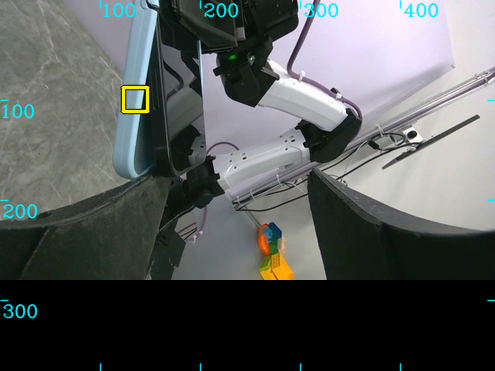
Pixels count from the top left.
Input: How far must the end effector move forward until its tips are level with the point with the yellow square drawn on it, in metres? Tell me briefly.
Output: About 0.008 m.
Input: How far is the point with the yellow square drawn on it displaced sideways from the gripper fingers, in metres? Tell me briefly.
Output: From here, 0.046 m left.
